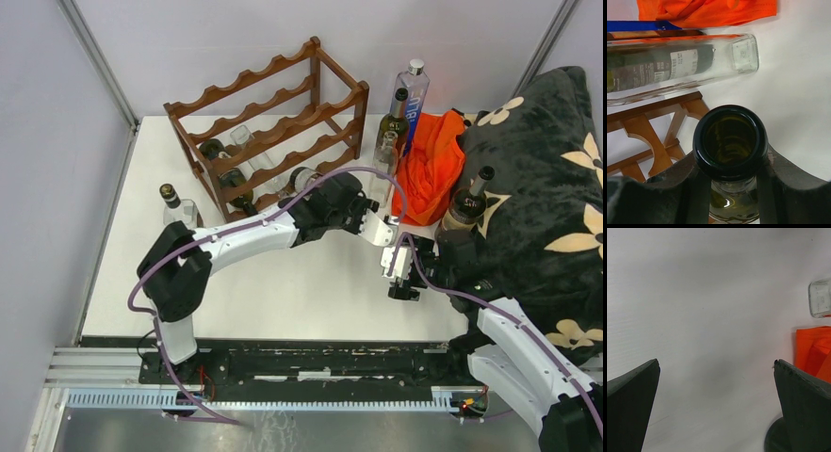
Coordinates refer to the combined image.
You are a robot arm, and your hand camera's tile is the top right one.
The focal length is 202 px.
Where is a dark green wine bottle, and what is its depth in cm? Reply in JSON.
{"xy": [730, 140], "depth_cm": 12.8}
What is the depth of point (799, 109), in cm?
25.6
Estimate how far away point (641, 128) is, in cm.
31.7
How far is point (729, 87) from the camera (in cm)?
33.9
